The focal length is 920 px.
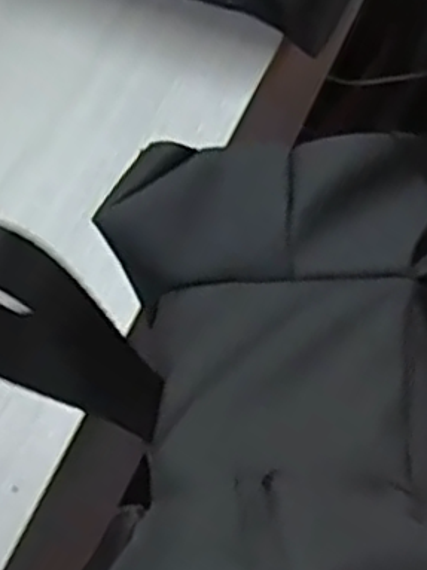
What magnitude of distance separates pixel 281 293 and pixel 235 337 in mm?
24

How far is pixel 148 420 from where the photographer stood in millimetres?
293

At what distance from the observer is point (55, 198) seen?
472mm

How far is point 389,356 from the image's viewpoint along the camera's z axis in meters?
0.311

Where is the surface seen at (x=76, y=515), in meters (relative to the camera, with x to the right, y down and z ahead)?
(-0.058, 0.098, 0.397)

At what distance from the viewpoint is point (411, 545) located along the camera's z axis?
24.6 centimetres

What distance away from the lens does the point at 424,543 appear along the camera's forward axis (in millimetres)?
248

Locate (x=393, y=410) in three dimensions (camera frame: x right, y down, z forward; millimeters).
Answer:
(58, 40, 300)

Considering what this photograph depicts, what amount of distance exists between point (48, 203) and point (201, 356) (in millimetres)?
184

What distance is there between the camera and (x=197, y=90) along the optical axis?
0.479 m

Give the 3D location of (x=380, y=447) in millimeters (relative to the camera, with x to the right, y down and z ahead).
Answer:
(52, 50, 289)

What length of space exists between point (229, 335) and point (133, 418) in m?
0.052

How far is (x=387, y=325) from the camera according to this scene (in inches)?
12.56

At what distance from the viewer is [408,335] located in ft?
1.051

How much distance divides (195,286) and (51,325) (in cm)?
8.6

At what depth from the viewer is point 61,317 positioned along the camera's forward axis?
27.4cm

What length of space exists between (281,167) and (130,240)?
6.4cm
